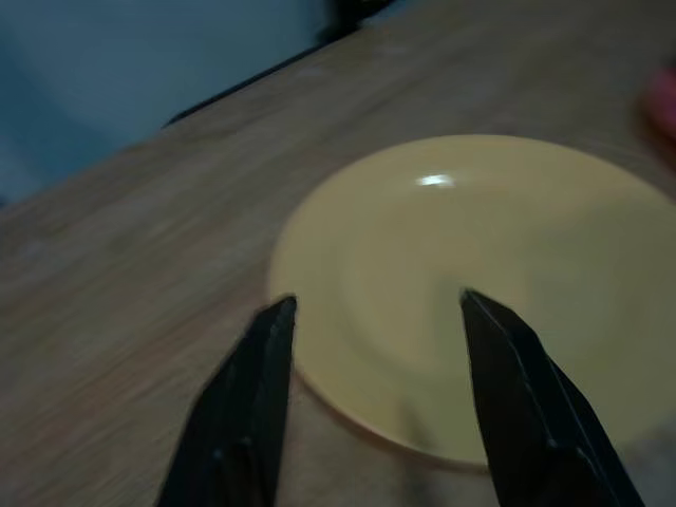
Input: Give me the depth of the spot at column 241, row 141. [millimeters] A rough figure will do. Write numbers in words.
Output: three hundred sixty millimetres
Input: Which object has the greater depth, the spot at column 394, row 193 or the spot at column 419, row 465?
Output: the spot at column 394, row 193
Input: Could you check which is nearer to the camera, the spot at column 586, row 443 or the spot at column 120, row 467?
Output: the spot at column 586, row 443
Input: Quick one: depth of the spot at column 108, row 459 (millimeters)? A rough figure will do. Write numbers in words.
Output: one hundred eighty-seven millimetres
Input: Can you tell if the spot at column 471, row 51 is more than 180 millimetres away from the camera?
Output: yes
